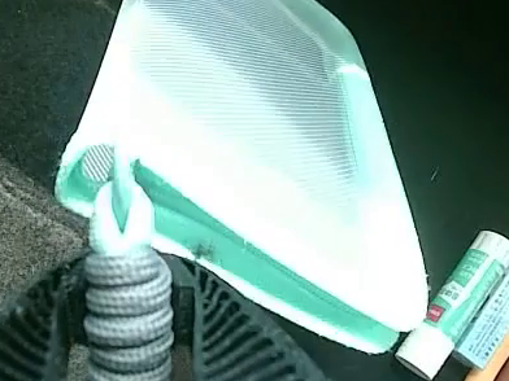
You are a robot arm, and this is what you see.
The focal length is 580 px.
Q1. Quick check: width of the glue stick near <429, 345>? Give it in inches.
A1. My estimate is 0.8in.

